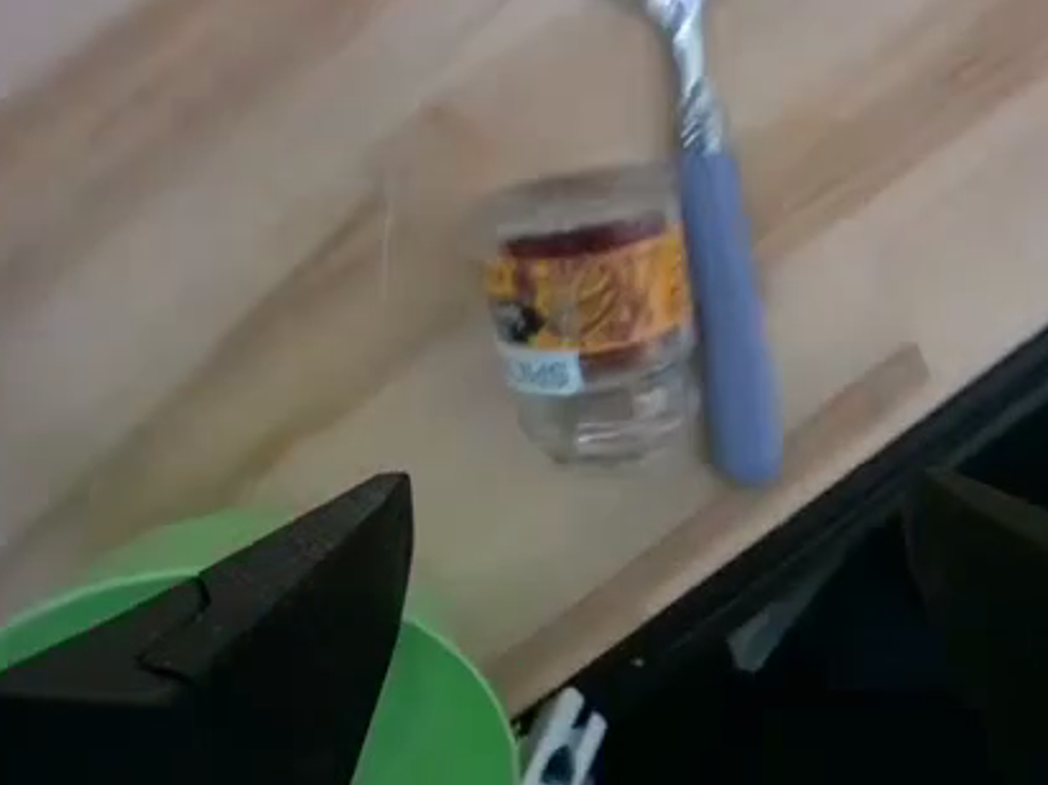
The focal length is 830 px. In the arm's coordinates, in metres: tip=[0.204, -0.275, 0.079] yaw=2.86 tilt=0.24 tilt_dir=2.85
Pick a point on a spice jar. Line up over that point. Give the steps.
Spice jar: at (587, 258)
Where the gripper would land: (570, 359)
Offset right in the picture ≈ 0.004 m
Offset up in the picture ≈ 0.020 m
Picture right, in the arm's axes = (cos(yaw), sin(yaw)) = (cos(2.86), sin(2.86)) = (-0.961, 0.278)
Picture up, in the arm's axes = (-sin(yaw), cos(yaw)) = (-0.278, -0.961)
Move = offset right * picture right + offset up * picture up = 0.004 * (-0.961, 0.278) + 0.020 * (-0.278, -0.961) = (-0.009, -0.018) m
Target = tip + move = (0.204, -0.275) + (-0.009, -0.018) = (0.195, -0.293) m
Distance to move = sqrt((-0.009)^2 + (-0.018)^2) = 0.02012 m
Lined up to begin with (within 0.02 m)? 0.02012 >= 0.02, so no
